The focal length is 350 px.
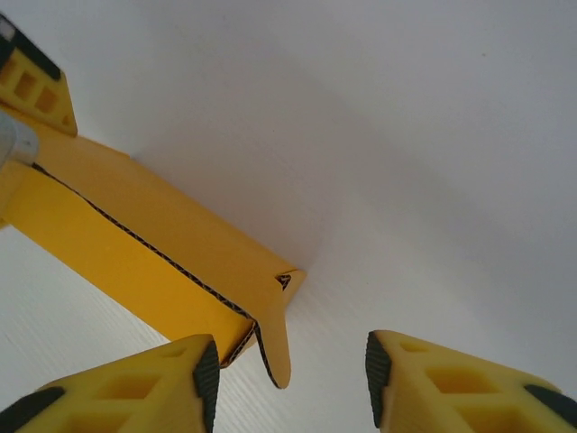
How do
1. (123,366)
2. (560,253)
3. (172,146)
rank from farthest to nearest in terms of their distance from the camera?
(172,146) → (560,253) → (123,366)

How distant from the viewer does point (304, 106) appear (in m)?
0.234

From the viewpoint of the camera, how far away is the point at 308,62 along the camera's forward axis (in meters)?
0.236

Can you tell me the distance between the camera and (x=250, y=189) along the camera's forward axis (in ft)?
0.768

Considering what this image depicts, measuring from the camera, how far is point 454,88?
0.724ft

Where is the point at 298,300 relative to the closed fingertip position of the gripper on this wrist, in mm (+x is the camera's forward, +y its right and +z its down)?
(130, 4, 18)

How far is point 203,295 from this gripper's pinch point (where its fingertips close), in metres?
0.043

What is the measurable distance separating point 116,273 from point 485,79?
232 mm

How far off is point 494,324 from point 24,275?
1.041 feet

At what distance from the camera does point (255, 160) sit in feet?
0.772

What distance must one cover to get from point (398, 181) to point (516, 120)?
0.262ft

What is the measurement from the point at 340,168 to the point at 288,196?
0.038m

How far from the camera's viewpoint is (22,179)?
0.133 metres

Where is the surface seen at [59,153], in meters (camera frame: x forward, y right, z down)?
(0.144, -0.096, -0.026)

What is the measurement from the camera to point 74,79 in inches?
10.30

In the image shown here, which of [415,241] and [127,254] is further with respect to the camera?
[415,241]

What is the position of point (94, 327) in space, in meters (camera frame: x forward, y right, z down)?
(0.241, -0.136, 0.077)

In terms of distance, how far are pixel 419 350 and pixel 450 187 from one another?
6.33 inches

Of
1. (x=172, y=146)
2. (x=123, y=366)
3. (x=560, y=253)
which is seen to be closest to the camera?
(x=123, y=366)

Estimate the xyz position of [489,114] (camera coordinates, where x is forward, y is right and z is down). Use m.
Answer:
(0.216, 0.123, -0.063)

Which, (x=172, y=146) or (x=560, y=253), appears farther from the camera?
(x=172, y=146)

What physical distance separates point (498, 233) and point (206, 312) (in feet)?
0.586

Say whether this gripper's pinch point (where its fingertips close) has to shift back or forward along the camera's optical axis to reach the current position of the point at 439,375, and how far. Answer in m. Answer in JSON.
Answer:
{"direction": "back", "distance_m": 0.023}

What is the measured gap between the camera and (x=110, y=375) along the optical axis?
0.070m

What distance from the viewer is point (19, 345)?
0.248 meters

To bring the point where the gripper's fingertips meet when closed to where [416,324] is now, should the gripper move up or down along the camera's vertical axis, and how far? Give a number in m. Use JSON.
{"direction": "down", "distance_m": 0.030}
